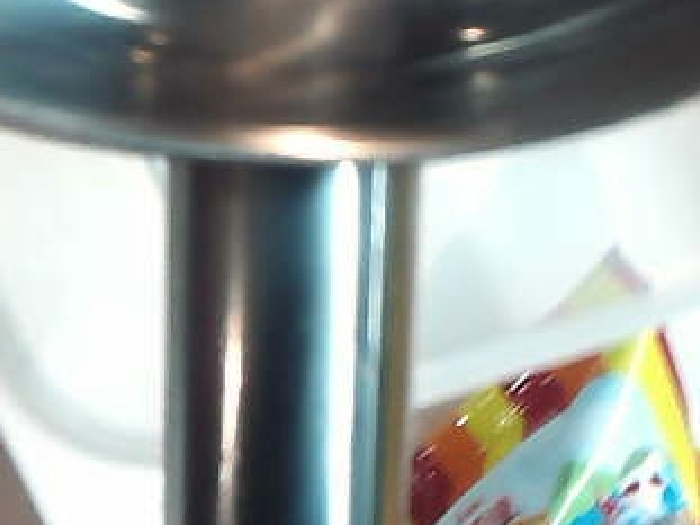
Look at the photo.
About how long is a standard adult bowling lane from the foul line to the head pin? It is about 60 feet, or roughly 18 meters, long.
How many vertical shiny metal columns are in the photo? One
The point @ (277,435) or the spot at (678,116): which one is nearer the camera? point @ (277,435)
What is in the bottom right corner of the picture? A colorful, shiny package
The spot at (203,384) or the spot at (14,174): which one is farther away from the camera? spot at (14,174)
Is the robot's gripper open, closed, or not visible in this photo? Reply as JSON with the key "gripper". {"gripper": "not visible"}
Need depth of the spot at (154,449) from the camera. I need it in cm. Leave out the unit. 24.3
